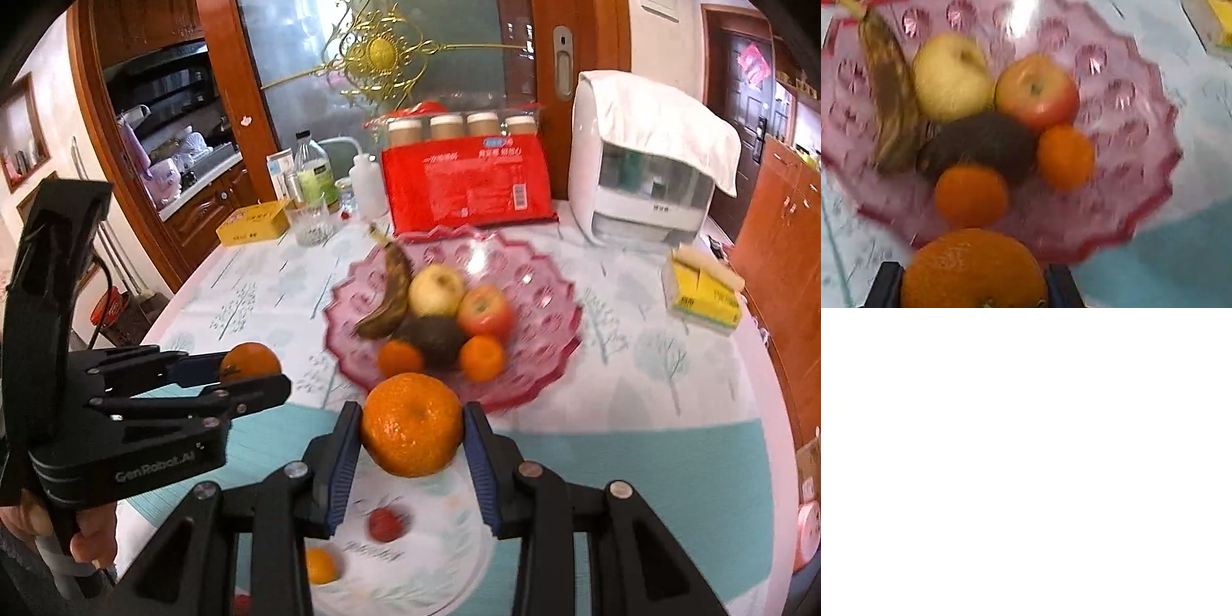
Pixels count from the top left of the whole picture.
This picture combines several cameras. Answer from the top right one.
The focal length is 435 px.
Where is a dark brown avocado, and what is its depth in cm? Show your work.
Location: (977, 145)
Endpoints: (924, 145), (1036, 151)
Apparent span = √((1036 - 924)² + (151 - 145)²) = 112 px
Real span ≈ 7.7 cm
Distance from the camera = focal length · real span / apparent span = 435 · 7.7 / 112 = 29.9 cm
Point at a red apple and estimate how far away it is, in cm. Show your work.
Location: (1037, 92)
Endpoints: (1003, 70), (1074, 114)
Apparent span = √((1074 - 1003)² + (114 - 70)²) = 84 px
Real span ≈ 6.4 cm
Distance from the camera = focal length · real span / apparent span = 435 · 6.4 / 84 = 33.1 cm
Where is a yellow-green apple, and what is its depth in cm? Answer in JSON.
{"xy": [952, 76], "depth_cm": 31.1}
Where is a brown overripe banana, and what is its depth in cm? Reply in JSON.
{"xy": [889, 94], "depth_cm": 30.9}
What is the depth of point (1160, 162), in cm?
28.4
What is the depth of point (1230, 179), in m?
0.369
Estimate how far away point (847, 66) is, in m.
0.320
